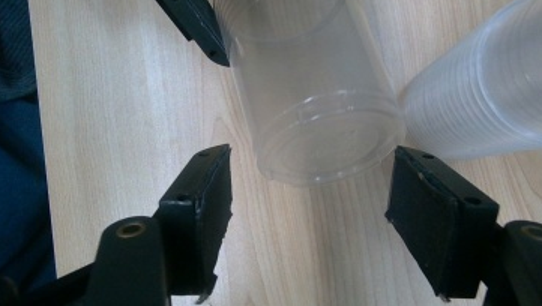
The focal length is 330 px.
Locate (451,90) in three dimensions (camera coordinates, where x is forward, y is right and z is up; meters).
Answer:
(0.168, 0.095, 0.033)

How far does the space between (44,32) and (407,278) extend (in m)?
0.318

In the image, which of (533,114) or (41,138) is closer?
(533,114)

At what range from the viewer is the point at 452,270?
72mm

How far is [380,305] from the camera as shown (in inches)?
8.72

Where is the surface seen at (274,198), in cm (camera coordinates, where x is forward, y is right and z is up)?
(22.9, 0.2, -3.2)

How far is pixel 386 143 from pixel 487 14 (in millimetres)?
217

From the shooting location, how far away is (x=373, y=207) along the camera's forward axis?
0.228m

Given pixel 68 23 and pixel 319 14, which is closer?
pixel 319 14

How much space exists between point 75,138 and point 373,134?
0.215 m

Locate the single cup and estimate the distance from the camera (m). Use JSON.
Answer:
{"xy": [314, 89], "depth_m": 0.098}

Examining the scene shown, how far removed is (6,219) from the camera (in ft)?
0.804

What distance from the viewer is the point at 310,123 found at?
0.327ft

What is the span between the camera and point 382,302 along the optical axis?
0.222 m

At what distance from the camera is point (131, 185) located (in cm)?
23.2

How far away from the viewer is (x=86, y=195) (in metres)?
0.231

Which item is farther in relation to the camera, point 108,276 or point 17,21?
point 17,21

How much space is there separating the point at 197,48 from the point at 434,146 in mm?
179
